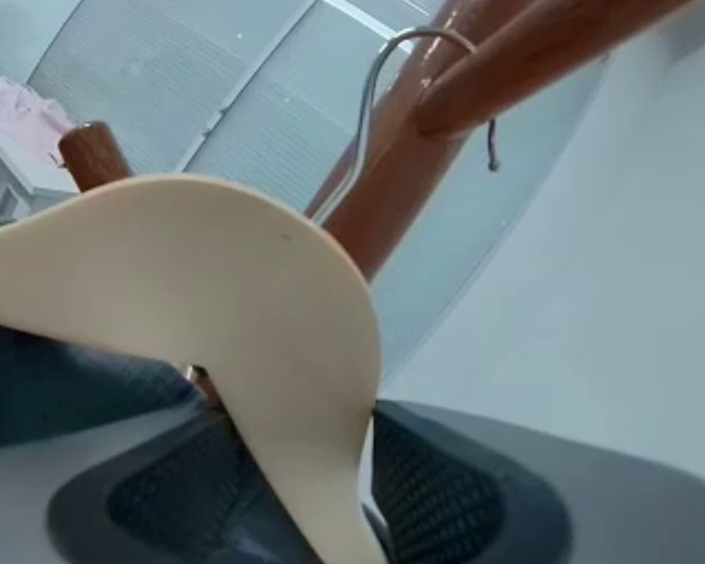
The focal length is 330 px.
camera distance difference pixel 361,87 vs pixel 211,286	29.7 inches
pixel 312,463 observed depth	3.6 inches
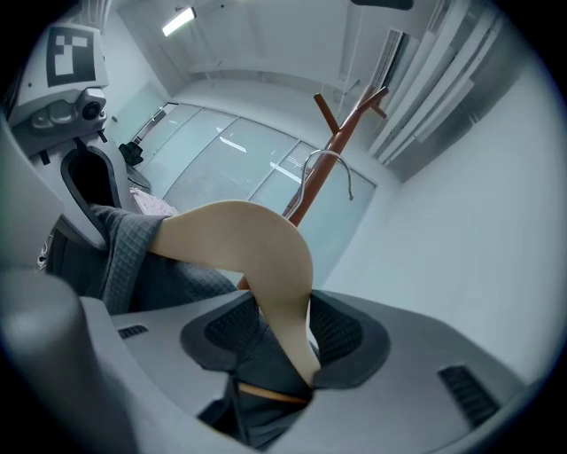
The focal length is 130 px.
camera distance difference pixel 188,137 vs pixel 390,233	15.8 inches
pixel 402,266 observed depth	22.4 inches
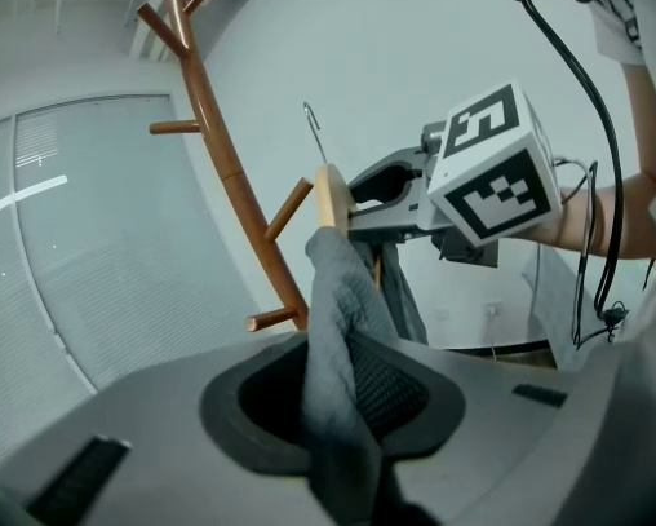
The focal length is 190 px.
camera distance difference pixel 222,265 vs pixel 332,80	15.3 inches
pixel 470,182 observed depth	2.8 inches
